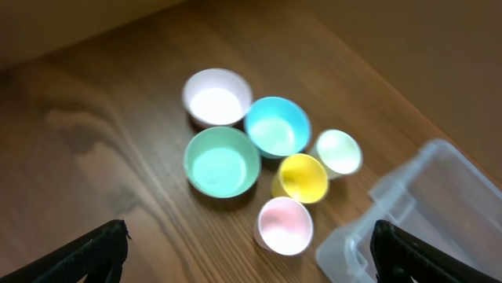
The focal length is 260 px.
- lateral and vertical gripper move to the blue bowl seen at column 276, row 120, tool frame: right by 1.9 inches; down by 4.5 inches
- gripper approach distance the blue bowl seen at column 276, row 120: 16.0 inches
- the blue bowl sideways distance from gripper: right by 1.9 inches
